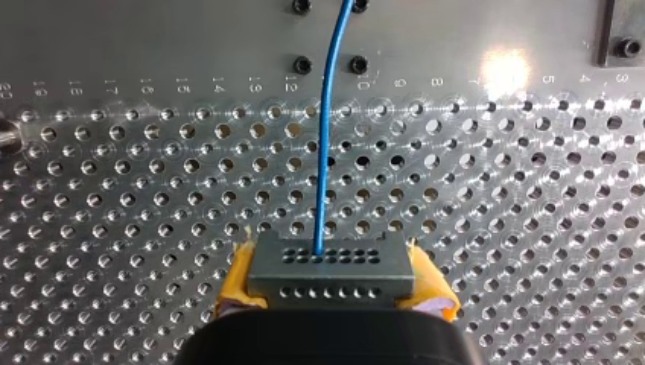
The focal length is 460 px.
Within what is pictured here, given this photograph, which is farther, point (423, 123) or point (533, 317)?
point (533, 317)

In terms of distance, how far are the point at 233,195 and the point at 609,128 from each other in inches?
8.66

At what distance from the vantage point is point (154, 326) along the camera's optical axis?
30.0cm

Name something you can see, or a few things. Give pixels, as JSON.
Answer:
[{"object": "connector", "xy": [330, 266]}]

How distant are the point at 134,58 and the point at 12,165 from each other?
0.325ft

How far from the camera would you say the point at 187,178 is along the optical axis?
0.887 ft

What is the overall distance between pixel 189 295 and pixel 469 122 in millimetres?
201

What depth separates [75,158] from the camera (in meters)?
0.268

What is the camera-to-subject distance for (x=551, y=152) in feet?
0.864

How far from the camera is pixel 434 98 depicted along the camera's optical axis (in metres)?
0.255

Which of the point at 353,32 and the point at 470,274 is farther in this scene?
the point at 470,274

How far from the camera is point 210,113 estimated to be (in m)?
0.259

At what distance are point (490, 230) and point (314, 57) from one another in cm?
14.6

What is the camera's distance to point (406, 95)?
25.5 cm

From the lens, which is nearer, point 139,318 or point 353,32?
point 353,32

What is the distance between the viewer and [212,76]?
0.830 ft

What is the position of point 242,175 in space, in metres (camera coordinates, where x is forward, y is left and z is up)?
(0.269, 0.048, 0.012)

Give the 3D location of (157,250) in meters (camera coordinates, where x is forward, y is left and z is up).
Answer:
(0.284, 0.103, -0.034)
